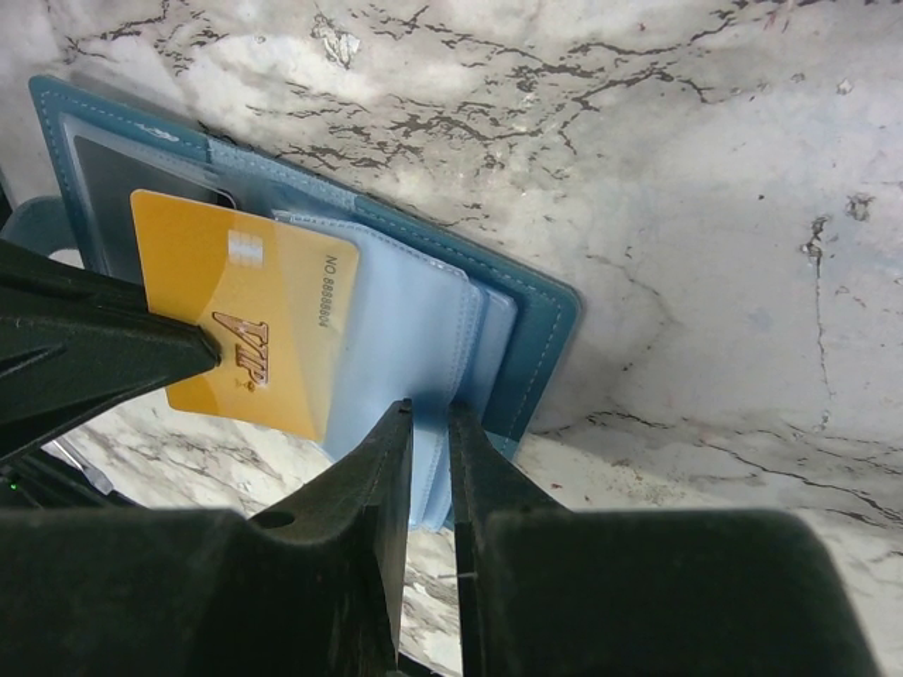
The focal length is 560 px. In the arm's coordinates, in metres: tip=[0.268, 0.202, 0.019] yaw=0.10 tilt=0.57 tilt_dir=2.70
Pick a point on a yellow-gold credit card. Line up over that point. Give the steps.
Yellow-gold credit card: pixel (261, 282)
Spot straight below the gripper: (434, 415)
Error right in the image ≈ -0.046 m
Error up in the image ≈ 0.033 m
Image right, in the arm's axes = (cos(yaw), sin(yaw)) = (cos(0.10), sin(0.10)) = (0.995, 0.100)
Image up, in the arm's axes = (-sin(yaw), cos(yaw)) = (-0.100, 0.995)
Move = error right × image right + error up × image up = -0.046 × (0.995, 0.100) + 0.033 × (-0.100, 0.995) = (-0.049, 0.028) m
Target = tip + move = (0.268, 0.202) + (-0.049, 0.028) = (0.219, 0.230) m
Distance to move = √((-0.049)² + 0.028²) = 0.056 m
Lined up already (within 0.02 m)? 0.056 ≥ 0.02, so no
